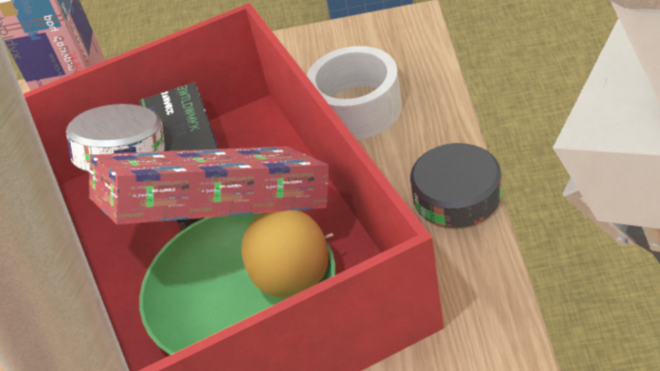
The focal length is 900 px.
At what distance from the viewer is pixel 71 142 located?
81.1 centimetres

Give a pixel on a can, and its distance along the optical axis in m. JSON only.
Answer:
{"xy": [114, 132], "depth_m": 0.810}

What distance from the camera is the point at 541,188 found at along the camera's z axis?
2.08 metres

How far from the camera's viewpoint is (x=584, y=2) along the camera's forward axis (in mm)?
2533

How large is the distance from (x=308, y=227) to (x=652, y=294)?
1.28 metres

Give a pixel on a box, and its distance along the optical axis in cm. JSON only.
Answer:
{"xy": [205, 183], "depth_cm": 72.7}

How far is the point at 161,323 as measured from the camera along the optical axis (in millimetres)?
785

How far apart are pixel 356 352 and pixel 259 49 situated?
369mm

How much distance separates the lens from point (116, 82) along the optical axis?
0.92 m

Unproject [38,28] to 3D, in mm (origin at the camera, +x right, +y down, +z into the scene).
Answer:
(-300, -161, 937)

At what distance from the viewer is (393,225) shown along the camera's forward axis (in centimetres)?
74.0

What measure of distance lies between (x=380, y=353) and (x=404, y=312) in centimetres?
4.6

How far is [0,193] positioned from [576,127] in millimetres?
203

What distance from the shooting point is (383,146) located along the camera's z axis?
3.045ft

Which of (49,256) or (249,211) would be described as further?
(249,211)

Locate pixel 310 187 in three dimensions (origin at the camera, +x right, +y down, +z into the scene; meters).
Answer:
(-0.017, 0.002, 0.773)

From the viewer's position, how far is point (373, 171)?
73.5 cm
